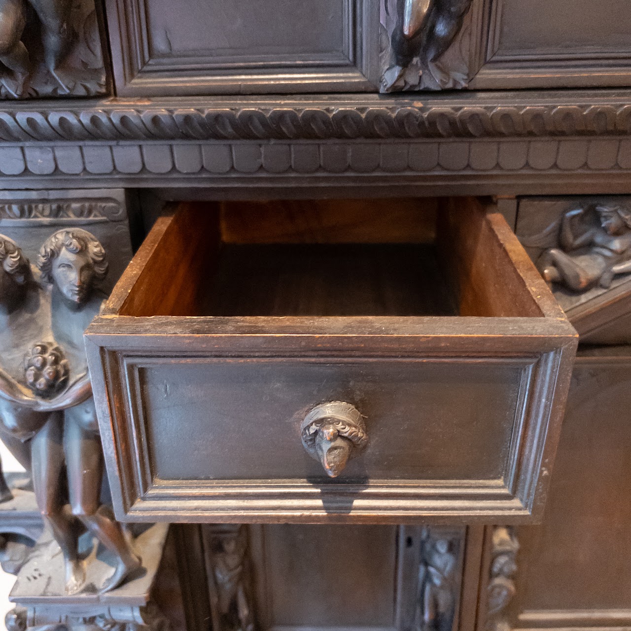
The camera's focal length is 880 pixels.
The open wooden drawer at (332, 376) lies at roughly 534 millimetres from the camera.
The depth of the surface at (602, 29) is 586 millimetres.
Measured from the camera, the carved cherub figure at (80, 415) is 653 millimetres away.
